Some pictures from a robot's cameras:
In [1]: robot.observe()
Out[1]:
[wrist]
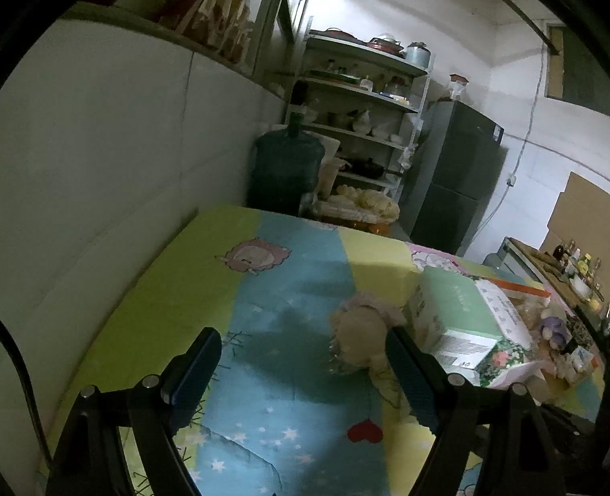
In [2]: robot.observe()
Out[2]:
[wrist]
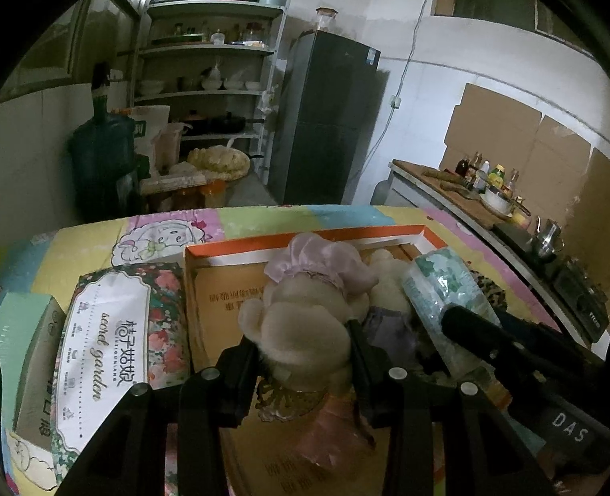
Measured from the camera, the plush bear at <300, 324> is 9.4cm away.
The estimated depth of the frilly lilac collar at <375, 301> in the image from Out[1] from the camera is 21.8cm.
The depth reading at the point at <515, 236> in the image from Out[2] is 66.9cm.
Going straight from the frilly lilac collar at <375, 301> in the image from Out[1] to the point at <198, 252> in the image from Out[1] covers 21.4cm.
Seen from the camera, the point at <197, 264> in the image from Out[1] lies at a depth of 26.6cm.
